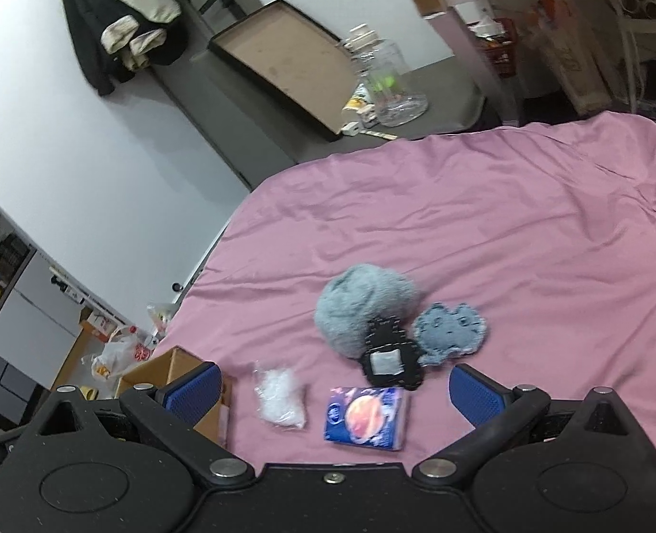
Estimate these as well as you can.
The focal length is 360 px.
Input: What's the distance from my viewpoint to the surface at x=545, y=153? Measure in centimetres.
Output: About 37.4 cm.
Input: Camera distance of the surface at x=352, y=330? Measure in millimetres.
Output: It's about 317 mm away.
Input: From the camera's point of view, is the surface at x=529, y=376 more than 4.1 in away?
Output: yep
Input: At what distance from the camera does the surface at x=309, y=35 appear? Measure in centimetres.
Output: Somewhere near 90.7 cm.
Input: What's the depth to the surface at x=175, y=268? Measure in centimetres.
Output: The camera is 158.3 cm from the surface at x=175, y=268.
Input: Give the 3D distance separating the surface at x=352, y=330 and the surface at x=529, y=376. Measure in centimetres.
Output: approx 16.1 cm
